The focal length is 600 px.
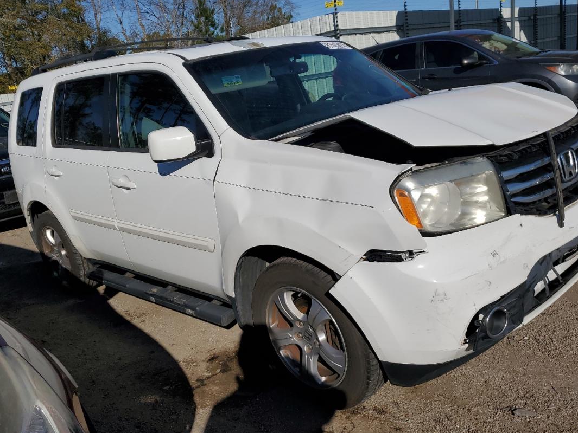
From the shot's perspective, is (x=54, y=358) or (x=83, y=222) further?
(x=83, y=222)

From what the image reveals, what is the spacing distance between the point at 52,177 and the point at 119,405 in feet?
6.91

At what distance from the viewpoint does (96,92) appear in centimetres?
434

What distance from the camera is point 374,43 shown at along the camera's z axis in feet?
61.8

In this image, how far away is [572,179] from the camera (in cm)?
302

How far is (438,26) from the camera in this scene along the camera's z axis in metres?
21.7

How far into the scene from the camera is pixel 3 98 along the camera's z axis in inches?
834

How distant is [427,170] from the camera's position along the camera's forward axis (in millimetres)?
2569

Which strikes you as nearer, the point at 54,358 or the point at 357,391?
the point at 54,358

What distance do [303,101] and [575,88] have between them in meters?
7.25

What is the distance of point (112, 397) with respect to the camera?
356 cm

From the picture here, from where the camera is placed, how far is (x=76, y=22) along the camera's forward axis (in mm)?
28934

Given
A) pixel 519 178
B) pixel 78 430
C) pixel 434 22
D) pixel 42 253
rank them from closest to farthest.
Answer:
pixel 78 430 < pixel 519 178 < pixel 42 253 < pixel 434 22

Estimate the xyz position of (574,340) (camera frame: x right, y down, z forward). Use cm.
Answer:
(164, 72, 341)

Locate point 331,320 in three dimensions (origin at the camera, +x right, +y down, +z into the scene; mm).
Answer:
(203, 499, 2852)

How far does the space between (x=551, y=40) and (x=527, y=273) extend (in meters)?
27.5

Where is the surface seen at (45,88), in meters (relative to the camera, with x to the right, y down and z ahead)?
(-2.01, -1.06, 4.96)

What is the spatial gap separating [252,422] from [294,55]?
2385 mm

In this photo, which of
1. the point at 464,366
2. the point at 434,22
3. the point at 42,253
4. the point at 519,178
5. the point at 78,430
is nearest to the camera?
the point at 78,430

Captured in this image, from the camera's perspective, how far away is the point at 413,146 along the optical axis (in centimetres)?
274

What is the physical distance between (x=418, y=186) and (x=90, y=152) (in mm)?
2657

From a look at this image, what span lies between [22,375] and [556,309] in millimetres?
3227
